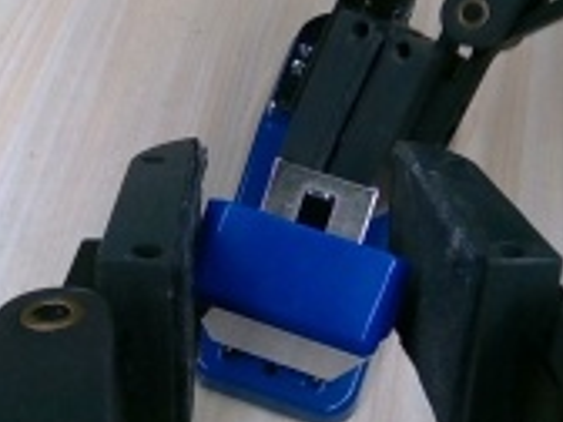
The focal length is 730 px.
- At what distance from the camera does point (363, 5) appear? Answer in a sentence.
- The depth of point (363, 5) is 4.9 inches.
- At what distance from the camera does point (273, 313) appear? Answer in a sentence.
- The depth of point (273, 313) is 3.3 inches.
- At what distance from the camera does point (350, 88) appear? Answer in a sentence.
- The depth of point (350, 88) is 4.9 inches.
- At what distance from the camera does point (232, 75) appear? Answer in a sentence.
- The depth of point (232, 75) is 10.0 inches.
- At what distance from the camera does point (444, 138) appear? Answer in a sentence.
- The depth of point (444, 138) is 5.2 inches.
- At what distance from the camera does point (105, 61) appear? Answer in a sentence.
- The depth of point (105, 61) is 10.1 inches.
